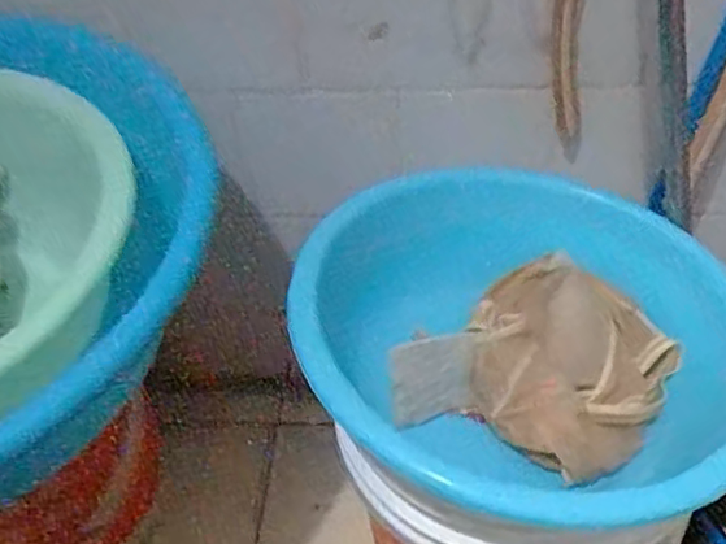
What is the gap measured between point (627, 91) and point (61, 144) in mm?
509

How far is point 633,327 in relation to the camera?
24.75 inches

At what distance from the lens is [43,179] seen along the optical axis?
710 mm

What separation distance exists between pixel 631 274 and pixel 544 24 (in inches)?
9.00

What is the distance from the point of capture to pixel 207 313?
643 millimetres

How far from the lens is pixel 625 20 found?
65.4cm

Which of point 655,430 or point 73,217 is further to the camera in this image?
point 73,217

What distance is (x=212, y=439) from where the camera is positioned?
2.508 ft

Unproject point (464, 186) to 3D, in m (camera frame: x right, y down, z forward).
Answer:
(0.088, -0.075, 0.670)

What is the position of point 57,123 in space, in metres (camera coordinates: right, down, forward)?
(-0.257, -0.125, 0.661)

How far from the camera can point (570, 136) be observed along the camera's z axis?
2.496 ft

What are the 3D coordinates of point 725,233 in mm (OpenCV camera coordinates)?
(399, -43, 837)

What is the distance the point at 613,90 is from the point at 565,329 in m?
0.245

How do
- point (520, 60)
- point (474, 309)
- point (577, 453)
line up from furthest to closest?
point (520, 60) > point (474, 309) > point (577, 453)

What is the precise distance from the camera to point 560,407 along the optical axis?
569 mm

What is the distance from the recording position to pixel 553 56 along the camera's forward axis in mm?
694

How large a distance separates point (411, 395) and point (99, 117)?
0.344 meters

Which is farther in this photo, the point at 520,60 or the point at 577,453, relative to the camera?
the point at 520,60

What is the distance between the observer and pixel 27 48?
0.603 m

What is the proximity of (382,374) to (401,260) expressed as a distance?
9.8 centimetres

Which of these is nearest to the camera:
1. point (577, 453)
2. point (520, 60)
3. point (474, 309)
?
point (577, 453)

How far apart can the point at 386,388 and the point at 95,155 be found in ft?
1.068

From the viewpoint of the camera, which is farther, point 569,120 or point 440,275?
point 569,120
